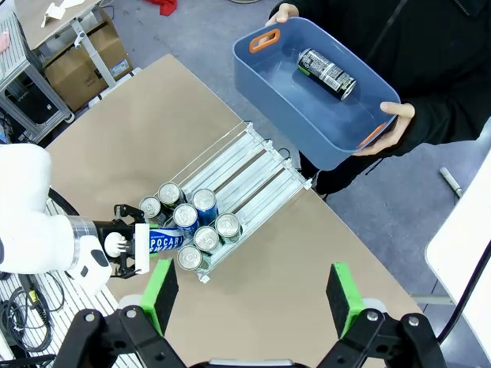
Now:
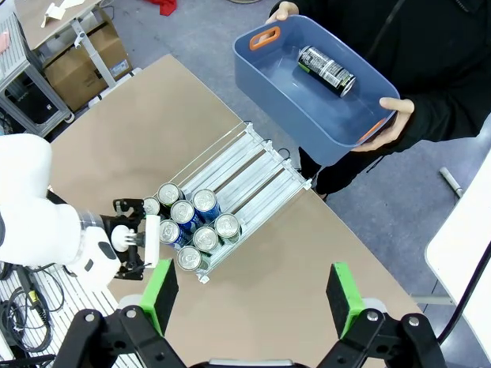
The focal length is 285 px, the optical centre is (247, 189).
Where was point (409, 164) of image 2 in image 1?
[409, 164]
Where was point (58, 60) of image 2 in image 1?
[58, 60]
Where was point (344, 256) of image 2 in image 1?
[344, 256]
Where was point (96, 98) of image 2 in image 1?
[96, 98]
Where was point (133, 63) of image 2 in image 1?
[133, 63]
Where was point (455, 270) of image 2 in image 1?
[455, 270]
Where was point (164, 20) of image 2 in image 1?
[164, 20]
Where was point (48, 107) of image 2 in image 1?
[48, 106]
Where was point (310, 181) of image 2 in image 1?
[310, 180]
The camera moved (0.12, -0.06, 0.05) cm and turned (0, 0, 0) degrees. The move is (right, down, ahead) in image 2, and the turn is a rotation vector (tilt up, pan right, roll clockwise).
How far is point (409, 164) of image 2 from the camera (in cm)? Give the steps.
Match in image 1: (409, 164)
Lens distortion: too large to triangulate
Estimated depth: about 178.0 cm
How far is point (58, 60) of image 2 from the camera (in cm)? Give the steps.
Match in image 1: (58, 60)
Lens distortion: too large to triangulate
Estimated depth: about 160.1 cm
